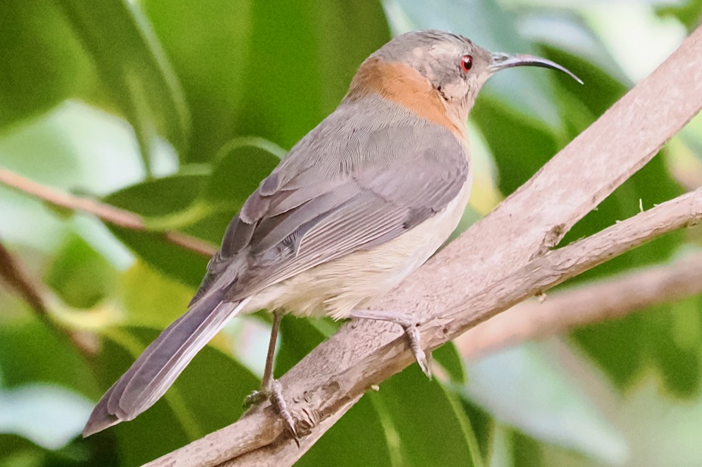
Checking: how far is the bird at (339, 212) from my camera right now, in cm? approximately 28cm
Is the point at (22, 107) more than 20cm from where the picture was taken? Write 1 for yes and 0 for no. 1
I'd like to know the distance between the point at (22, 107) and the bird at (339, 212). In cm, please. approximately 11cm
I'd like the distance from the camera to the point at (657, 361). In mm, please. approximately 396mm
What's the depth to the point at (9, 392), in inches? approximately 14in
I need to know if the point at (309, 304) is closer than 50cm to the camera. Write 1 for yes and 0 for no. 1
